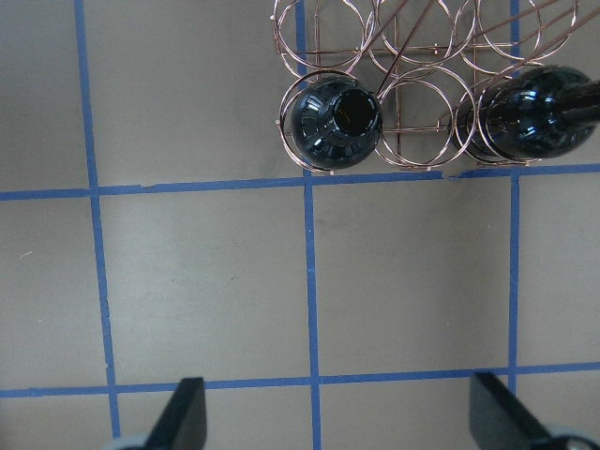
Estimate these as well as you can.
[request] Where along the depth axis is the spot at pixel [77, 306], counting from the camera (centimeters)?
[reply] 51 centimeters
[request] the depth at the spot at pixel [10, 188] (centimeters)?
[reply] 49 centimeters
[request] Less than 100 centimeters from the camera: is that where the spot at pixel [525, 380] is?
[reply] Yes
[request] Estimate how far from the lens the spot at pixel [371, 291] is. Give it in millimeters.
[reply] 510 millimeters
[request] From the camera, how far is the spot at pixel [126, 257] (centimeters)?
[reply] 50 centimeters
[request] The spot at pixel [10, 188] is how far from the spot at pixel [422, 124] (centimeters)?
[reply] 47 centimeters
